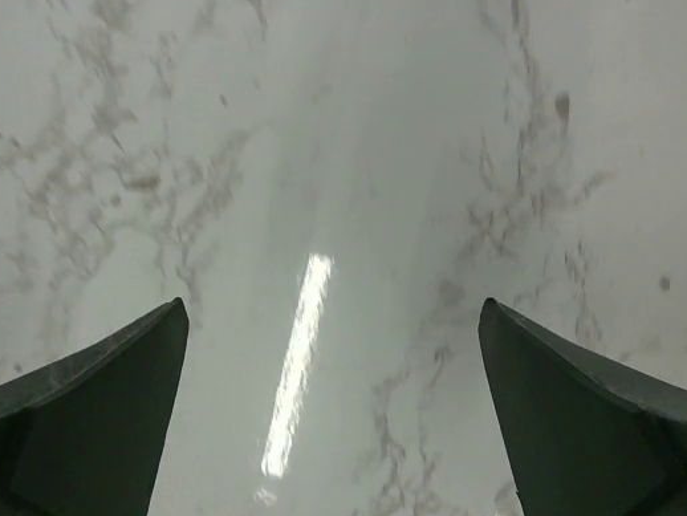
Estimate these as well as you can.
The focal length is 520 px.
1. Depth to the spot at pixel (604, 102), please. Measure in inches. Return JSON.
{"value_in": 9.7}
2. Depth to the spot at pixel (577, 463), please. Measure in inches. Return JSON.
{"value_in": 3.6}
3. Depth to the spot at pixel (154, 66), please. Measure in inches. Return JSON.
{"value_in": 12.3}
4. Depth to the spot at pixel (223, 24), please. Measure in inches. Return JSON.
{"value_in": 11.8}
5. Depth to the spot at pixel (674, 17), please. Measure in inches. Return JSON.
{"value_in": 9.4}
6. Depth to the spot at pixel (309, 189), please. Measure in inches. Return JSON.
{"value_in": 11.2}
